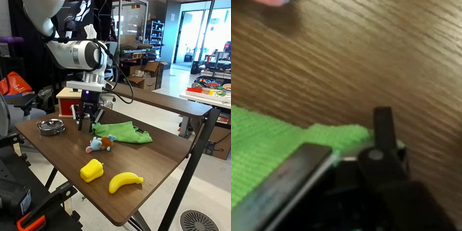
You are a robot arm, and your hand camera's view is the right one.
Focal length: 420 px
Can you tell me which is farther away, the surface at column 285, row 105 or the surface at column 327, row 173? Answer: The surface at column 285, row 105.
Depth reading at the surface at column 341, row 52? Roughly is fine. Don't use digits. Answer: Nineteen centimetres.
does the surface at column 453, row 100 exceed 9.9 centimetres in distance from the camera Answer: Yes.
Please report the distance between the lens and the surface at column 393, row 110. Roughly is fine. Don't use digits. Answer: Nineteen centimetres.
